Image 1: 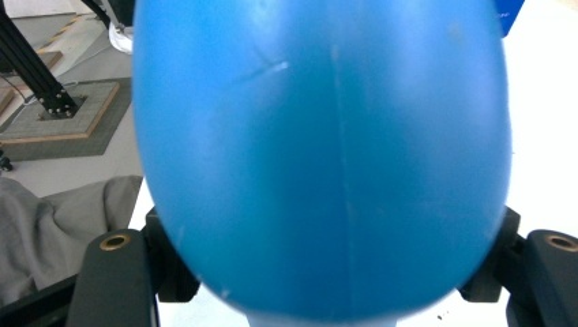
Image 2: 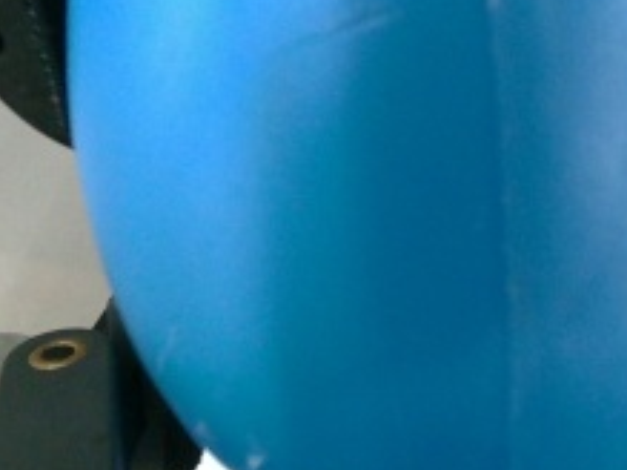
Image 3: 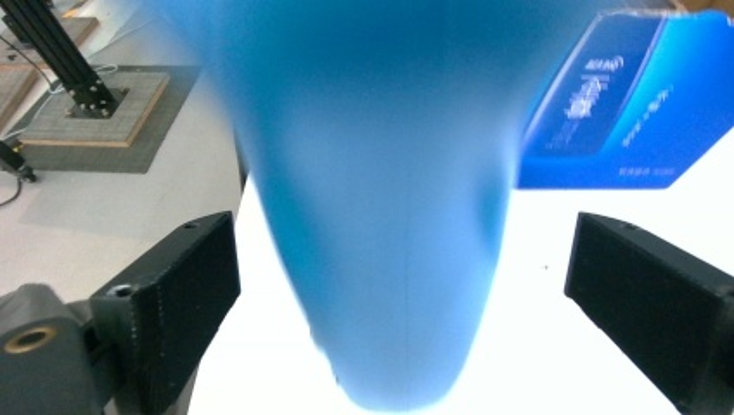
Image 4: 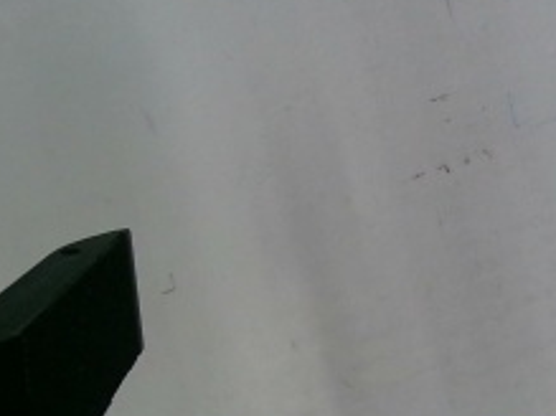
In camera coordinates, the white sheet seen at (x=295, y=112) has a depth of 0.217m.
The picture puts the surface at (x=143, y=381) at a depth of 0.223m.
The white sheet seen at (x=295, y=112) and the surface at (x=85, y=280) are 0.146m apart.
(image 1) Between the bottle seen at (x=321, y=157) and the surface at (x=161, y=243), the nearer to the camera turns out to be the bottle seen at (x=321, y=157).
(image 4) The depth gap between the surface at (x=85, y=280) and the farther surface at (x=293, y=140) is 0.134m.
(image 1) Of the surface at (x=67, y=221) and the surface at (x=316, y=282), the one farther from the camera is the surface at (x=67, y=221).
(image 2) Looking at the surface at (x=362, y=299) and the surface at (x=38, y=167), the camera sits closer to the surface at (x=362, y=299).
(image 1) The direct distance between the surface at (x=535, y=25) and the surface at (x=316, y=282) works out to 0.466m.
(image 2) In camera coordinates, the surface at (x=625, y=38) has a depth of 0.048m.
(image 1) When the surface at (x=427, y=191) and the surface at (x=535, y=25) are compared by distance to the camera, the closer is the surface at (x=427, y=191).
